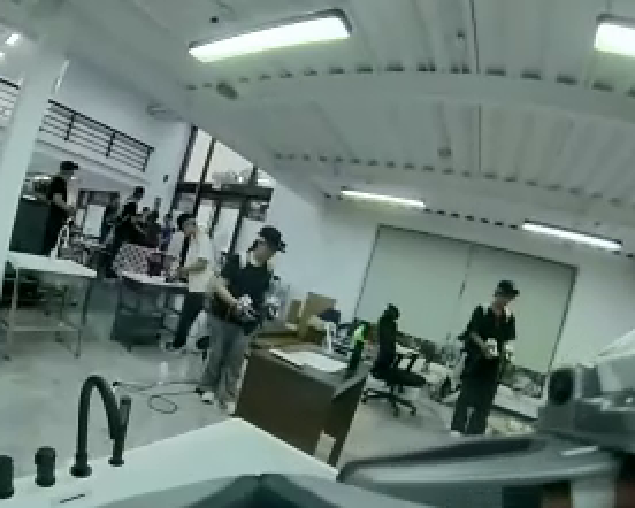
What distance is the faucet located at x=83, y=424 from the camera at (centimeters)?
Roughly 61.6 centimeters from the viewpoint.
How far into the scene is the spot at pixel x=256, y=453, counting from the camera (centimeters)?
Depth: 103.5 centimeters.
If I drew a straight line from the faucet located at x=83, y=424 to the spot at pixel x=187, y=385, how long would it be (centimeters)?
That's roughly 238.9 centimeters.
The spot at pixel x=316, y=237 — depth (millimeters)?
6071 millimeters.
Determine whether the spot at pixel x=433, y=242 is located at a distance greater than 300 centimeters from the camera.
yep
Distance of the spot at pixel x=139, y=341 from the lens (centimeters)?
Its depth is about 342.8 centimeters.
